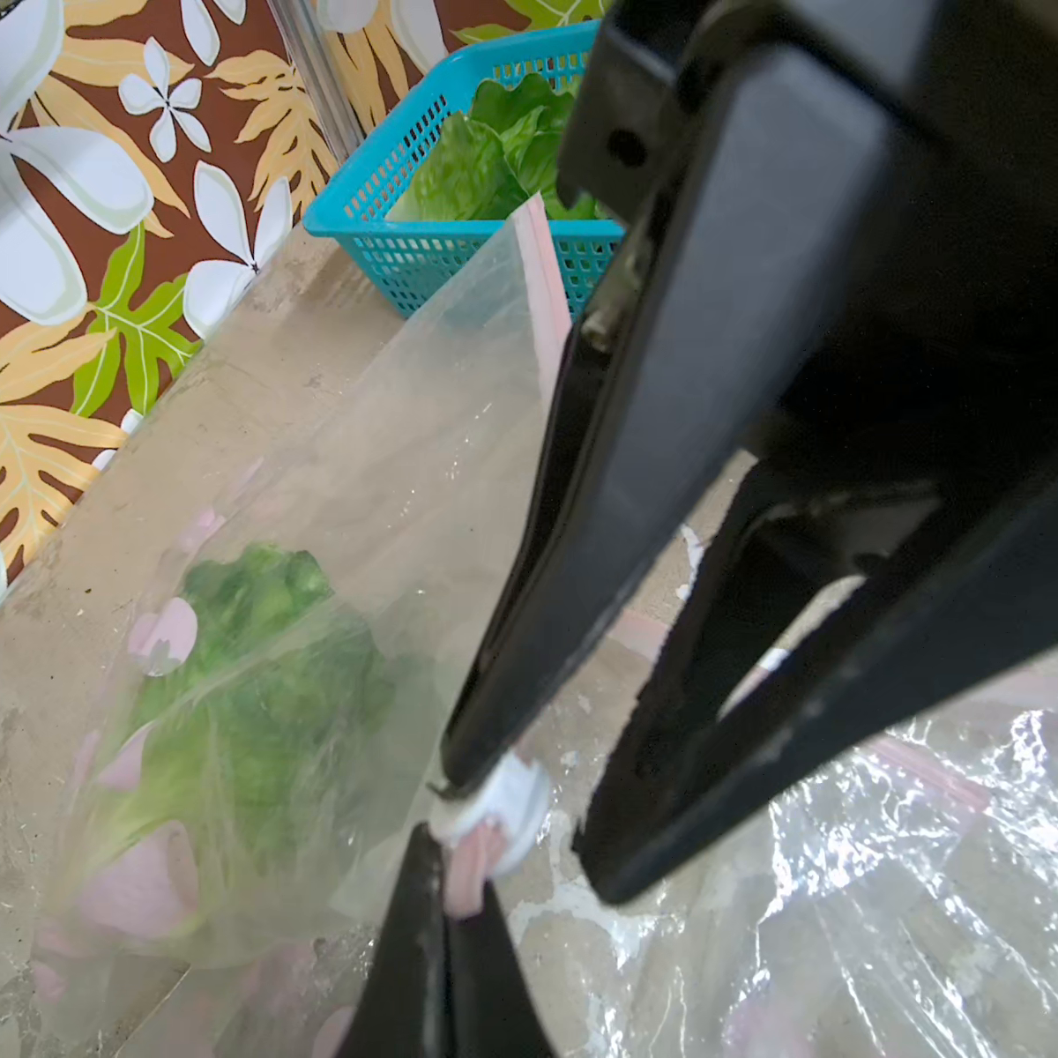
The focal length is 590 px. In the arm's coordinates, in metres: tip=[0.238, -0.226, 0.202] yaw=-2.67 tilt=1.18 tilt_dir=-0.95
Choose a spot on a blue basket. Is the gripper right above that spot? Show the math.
Blue basket: pixel (406, 255)
Going straight down, the gripper lands at: (605, 965)
Gap right in the image ≈ -0.066 m
Gap up in the image ≈ 0.394 m
Image right, in the arm's axes = (cos(yaw), sin(yaw)) = (cos(-2.67), sin(-2.67)) = (-0.891, -0.454)
Image up, in the arm's axes = (-sin(yaw), cos(yaw)) = (0.454, -0.891)
Move = gap right × image right + gap up × image up = -0.066 × (-0.891, -0.454) + 0.394 × (0.454, -0.891) = (0.238, -0.321) m
Goal = tip + move = (0.238, -0.226) + (0.238, -0.321) = (0.476, -0.547) m
Length of the move = √(0.238² + (-0.321)²) = 0.400 m
Lined up (within 0.02 m)? 0.400 ≥ 0.02, so no
